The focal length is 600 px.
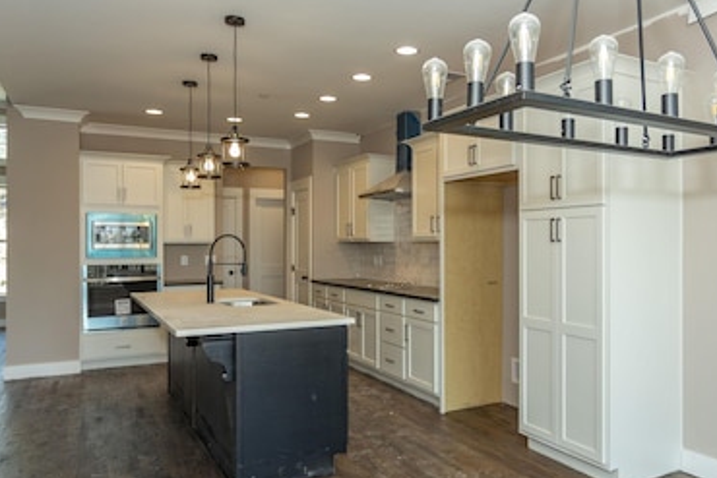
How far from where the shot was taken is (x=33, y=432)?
4528 millimetres

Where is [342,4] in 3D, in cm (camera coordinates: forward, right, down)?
(346, -8, -131)

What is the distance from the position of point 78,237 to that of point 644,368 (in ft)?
18.3

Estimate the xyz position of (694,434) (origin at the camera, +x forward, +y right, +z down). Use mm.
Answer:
(3234, 1929, 1125)

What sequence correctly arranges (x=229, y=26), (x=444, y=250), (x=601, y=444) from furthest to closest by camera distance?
1. (x=444, y=250)
2. (x=229, y=26)
3. (x=601, y=444)

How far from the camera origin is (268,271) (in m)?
8.86

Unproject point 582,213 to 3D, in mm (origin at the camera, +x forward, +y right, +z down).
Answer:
(3263, 1259, -140)

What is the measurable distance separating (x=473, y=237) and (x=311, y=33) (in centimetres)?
196

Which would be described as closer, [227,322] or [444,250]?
[227,322]

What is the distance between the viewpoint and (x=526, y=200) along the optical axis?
376 cm

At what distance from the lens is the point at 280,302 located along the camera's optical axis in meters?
4.53

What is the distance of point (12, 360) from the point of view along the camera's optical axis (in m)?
6.33

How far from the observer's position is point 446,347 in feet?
15.5

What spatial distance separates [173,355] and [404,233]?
8.38 feet

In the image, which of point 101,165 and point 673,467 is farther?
point 101,165

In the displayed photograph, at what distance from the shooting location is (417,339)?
501cm

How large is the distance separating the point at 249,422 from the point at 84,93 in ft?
12.4

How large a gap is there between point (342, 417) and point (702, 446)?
6.76 feet

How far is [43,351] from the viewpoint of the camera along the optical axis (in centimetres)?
645

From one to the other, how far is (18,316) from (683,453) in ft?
19.8

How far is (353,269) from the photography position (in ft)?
24.3

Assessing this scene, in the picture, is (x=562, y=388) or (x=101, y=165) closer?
(x=562, y=388)

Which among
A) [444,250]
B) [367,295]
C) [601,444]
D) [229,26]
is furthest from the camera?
[367,295]
